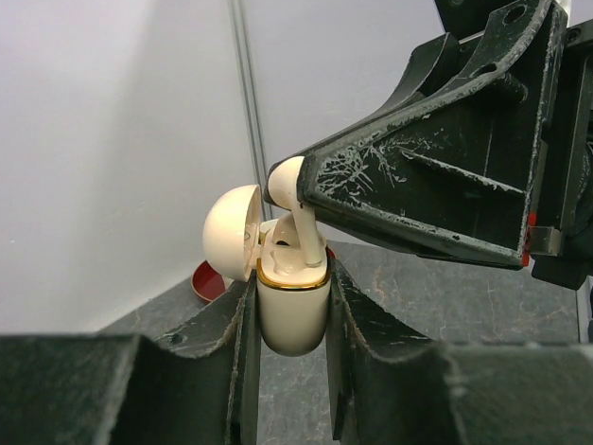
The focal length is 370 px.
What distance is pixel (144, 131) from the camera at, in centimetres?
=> 73.8 centimetres.
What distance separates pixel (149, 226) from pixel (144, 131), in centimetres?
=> 19.4 centimetres.
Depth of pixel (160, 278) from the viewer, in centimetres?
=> 80.4 centimetres.
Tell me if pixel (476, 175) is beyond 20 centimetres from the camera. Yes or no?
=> No.
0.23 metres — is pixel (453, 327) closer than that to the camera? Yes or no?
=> No.
